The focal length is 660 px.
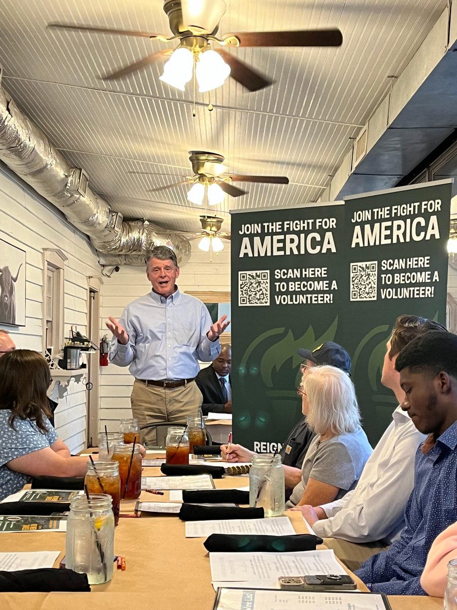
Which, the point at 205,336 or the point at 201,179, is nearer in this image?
the point at 205,336

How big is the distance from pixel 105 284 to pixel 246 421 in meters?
6.26

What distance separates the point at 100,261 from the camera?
9805 millimetres

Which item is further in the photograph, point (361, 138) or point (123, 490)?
point (361, 138)

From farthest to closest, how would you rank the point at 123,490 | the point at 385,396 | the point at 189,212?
the point at 189,212, the point at 385,396, the point at 123,490

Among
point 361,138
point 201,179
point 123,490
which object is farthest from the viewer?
point 201,179

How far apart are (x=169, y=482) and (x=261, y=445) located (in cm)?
183

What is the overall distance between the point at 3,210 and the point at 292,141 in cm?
239

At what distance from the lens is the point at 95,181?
7.01 meters

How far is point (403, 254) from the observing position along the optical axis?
366 centimetres

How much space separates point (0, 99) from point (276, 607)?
3629 millimetres

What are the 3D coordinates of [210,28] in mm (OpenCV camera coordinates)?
(-85, -1298, 3076)

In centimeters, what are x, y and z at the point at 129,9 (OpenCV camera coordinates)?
(-51, -151, 337)

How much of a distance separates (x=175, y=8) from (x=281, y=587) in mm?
2692

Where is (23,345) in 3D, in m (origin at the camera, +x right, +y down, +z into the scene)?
(-1.82, 0.36, 5.83)

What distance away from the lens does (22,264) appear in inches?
226

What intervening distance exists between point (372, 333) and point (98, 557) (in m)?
2.75

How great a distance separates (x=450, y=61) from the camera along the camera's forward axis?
312 cm

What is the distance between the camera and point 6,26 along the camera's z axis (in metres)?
3.64

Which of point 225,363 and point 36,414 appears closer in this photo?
point 36,414

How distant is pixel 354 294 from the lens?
3.97 m

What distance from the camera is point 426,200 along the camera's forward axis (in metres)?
3.53

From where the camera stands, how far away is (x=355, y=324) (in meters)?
3.95
